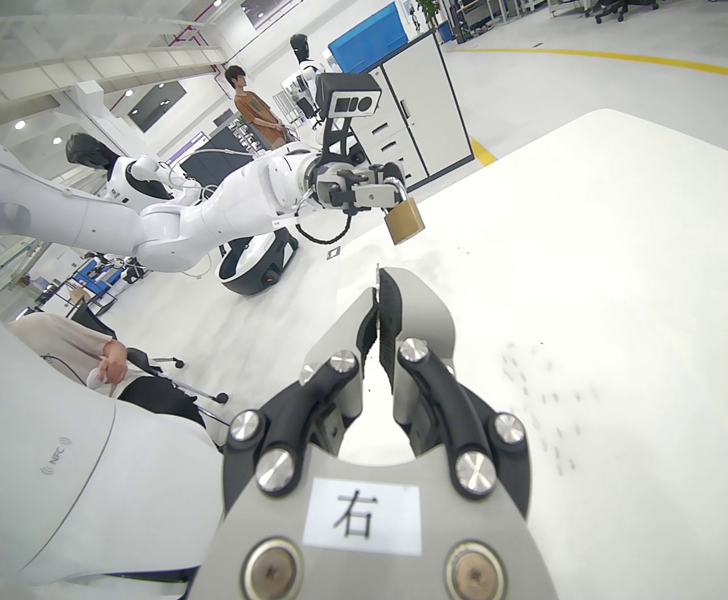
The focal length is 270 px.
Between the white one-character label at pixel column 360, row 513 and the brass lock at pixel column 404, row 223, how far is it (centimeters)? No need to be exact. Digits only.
25
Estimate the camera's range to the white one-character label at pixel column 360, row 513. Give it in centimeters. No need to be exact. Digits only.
5
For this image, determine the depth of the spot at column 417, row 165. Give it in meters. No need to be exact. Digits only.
2.07
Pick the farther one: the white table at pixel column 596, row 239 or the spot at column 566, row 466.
white table at pixel column 596, row 239
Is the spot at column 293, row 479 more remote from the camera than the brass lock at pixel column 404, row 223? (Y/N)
N
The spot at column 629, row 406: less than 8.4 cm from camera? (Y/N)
N
